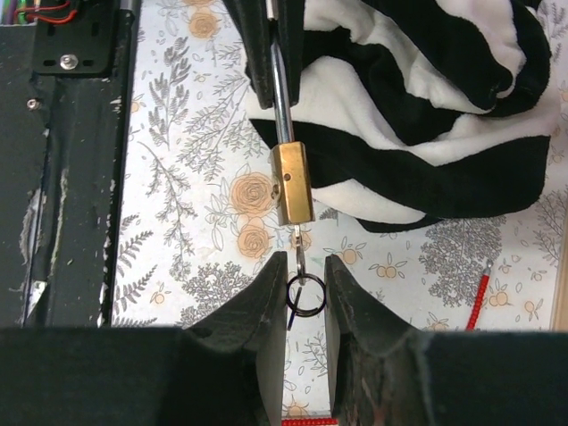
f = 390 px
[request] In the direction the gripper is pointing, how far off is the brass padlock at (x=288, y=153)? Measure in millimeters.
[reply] approx. 11mm
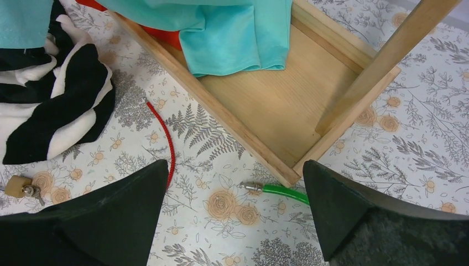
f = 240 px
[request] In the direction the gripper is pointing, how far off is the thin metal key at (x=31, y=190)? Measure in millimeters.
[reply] approx. 87mm
